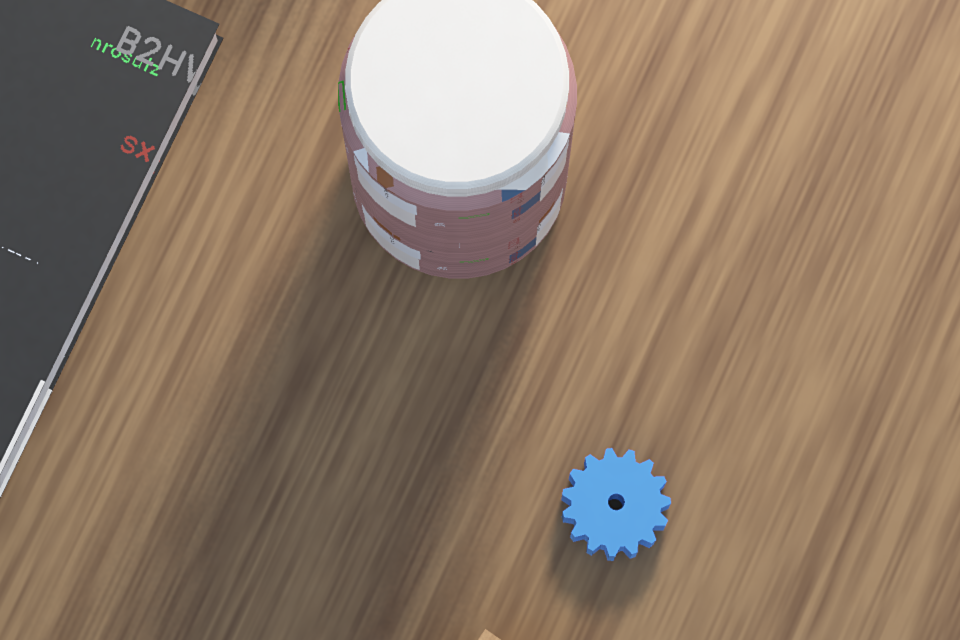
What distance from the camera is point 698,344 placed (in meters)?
1.150

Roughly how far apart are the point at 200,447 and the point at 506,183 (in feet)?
0.611

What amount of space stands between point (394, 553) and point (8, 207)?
0.627 feet

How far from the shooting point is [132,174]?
1.141 metres

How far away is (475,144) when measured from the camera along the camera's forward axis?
1018 millimetres

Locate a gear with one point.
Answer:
(623, 488)

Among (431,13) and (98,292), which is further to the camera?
(98,292)

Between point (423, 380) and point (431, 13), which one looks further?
point (423, 380)

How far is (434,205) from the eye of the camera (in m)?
1.034

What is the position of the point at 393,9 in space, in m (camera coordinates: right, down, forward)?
(-0.029, -0.103, 1.027)

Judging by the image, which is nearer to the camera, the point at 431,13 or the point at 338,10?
the point at 431,13

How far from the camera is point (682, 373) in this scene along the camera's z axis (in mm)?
1148

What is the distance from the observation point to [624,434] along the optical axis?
1.144 m

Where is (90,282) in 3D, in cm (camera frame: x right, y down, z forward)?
(-14.3, -1.4, 113.3)

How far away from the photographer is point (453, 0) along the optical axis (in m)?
1.027

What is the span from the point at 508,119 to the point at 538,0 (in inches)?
6.47

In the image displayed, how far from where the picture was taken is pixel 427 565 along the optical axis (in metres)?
1.134
